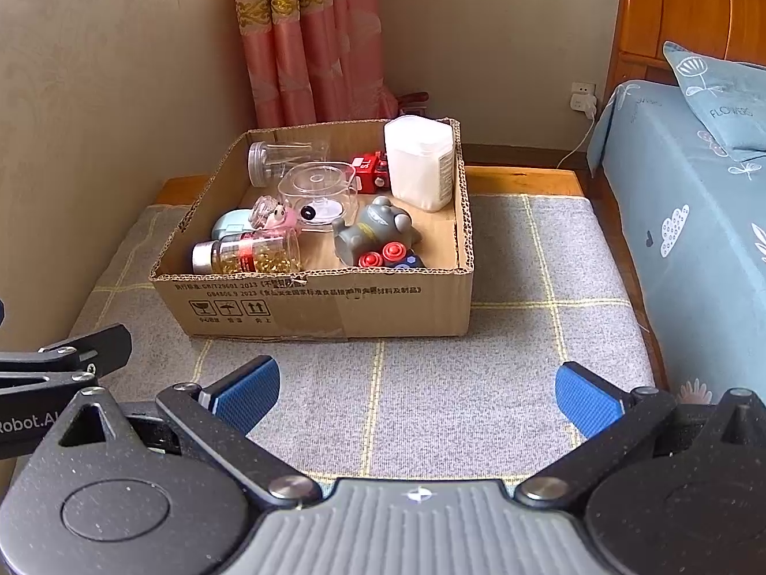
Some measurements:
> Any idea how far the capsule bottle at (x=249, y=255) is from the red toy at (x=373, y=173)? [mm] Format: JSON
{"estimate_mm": 165}
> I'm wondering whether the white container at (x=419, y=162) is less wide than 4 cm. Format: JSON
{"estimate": false}
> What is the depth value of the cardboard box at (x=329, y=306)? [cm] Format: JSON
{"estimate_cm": 30.9}
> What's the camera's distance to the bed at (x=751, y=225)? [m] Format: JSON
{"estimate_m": 0.602}
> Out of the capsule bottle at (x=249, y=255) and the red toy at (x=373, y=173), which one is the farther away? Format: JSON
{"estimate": "red toy"}
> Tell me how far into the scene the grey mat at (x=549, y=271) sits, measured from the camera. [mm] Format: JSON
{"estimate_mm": 392}
